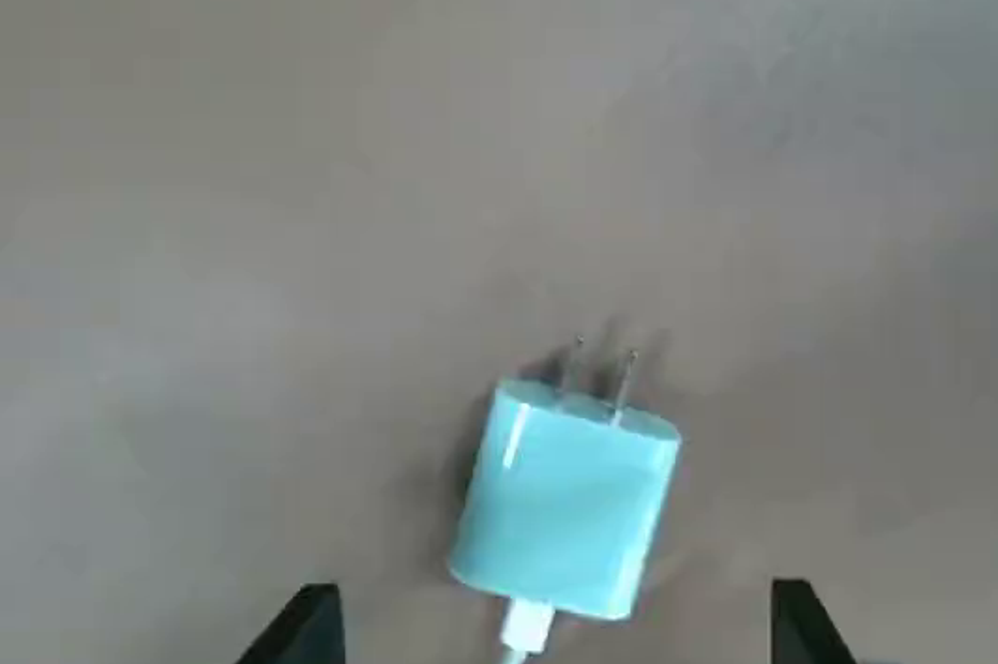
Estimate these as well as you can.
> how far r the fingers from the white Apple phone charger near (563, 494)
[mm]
Around 20 mm, I'd say.
